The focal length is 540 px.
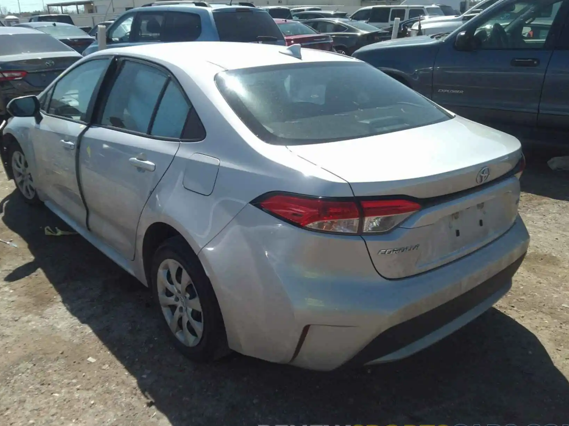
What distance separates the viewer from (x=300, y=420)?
2.51m

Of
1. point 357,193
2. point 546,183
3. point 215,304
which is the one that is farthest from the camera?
point 546,183

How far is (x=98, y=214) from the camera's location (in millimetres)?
3504

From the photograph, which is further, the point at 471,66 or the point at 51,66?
the point at 51,66

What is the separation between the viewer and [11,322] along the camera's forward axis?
3.26 metres

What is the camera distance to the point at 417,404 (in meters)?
2.61

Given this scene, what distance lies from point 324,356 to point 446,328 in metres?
0.62

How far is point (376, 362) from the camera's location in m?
2.32

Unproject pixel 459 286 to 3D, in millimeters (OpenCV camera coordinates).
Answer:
(771, 324, 2397)

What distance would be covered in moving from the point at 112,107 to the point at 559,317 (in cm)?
306

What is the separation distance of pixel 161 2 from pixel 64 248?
7707mm

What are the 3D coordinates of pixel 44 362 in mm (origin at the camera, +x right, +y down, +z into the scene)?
(-1312, 816, 2889)

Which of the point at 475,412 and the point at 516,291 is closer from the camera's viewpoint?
the point at 475,412

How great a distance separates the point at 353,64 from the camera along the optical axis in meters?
3.44

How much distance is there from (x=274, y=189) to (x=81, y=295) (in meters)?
2.03

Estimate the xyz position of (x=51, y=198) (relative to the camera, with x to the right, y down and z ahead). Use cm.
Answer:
(-190, -12, 432)

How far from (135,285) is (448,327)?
217cm

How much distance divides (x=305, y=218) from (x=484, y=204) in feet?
3.10

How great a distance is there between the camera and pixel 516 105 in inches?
229

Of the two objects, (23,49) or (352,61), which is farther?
(23,49)

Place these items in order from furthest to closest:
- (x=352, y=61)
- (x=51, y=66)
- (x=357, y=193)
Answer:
(x=51, y=66)
(x=352, y=61)
(x=357, y=193)

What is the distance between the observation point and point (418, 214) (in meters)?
2.22

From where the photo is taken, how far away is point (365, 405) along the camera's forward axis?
260cm
